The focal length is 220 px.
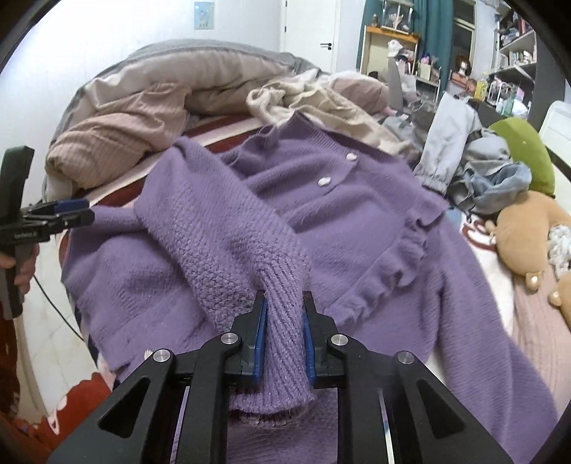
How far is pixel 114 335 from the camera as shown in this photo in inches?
6.17

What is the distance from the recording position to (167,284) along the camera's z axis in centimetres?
19.6

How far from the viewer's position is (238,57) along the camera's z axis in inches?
17.44

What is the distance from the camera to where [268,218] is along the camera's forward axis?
0.155m

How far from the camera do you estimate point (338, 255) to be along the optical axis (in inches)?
8.65

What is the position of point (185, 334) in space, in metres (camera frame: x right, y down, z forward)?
(-0.083, 0.082, 0.169)

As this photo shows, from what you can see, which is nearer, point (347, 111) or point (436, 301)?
point (436, 301)

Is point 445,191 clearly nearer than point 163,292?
No

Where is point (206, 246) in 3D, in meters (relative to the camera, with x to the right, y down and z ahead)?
(-0.053, 0.004, 0.152)

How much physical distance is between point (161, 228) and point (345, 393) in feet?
0.650

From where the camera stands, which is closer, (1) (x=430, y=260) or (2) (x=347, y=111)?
(1) (x=430, y=260)

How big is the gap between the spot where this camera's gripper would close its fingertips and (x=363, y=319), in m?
0.095

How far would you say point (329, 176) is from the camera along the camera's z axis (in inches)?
11.51

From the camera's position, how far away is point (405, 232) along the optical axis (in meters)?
0.244

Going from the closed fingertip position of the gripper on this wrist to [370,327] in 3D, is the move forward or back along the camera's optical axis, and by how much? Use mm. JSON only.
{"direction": "forward", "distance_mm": 49}

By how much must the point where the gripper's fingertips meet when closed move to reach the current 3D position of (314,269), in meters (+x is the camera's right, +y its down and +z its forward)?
(0.032, -0.011, 0.077)

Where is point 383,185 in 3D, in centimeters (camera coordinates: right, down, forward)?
(15.9, -8.7, 30.4)

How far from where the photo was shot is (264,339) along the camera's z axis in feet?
0.288

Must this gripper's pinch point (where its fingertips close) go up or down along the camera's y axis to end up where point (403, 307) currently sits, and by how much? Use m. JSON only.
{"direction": "down", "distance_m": 0.029}

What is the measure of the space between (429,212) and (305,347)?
269mm

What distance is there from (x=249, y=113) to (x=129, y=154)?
1.377 ft

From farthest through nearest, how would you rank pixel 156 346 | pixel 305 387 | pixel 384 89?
pixel 384 89, pixel 156 346, pixel 305 387

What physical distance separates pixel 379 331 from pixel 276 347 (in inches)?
5.26

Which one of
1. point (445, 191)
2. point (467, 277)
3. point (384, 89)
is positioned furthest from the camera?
point (384, 89)

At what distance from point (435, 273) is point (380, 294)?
7.2 cm

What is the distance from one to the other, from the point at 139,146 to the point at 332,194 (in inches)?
15.98

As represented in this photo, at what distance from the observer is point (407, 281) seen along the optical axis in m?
0.195
